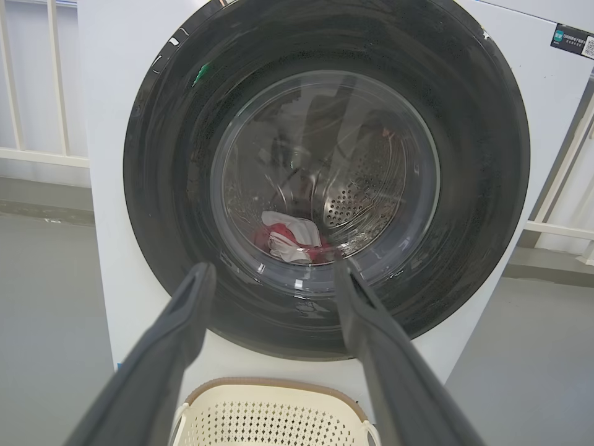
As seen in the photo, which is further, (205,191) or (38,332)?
(38,332)

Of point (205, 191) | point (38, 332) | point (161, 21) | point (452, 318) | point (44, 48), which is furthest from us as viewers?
point (44, 48)

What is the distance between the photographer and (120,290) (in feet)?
1.333

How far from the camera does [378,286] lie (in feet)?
1.399

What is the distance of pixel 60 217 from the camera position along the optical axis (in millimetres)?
990

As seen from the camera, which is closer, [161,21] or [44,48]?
[161,21]

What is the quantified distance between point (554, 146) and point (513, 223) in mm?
112

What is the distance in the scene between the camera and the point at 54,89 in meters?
0.912

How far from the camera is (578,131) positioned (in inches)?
36.68

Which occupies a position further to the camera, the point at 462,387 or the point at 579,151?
the point at 579,151

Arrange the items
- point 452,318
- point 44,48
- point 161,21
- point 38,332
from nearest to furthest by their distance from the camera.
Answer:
point 161,21 < point 452,318 < point 38,332 < point 44,48

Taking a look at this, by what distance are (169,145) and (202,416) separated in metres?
0.405

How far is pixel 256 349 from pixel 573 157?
118.6 cm

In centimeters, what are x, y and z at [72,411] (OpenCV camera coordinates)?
(-39.1, 32.8, 49.6)

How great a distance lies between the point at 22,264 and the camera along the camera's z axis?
0.810 m

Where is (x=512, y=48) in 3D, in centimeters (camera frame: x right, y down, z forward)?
(23.3, -18.9, 32.0)

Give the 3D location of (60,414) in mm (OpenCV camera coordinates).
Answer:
(-407, 330, 487)

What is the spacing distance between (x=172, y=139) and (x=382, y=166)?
254 mm

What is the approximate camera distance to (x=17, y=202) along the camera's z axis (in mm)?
937

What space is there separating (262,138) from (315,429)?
472 mm

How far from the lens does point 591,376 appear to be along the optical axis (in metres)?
0.783

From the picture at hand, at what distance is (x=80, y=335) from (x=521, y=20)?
36.23 inches

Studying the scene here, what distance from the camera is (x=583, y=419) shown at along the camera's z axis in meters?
0.653
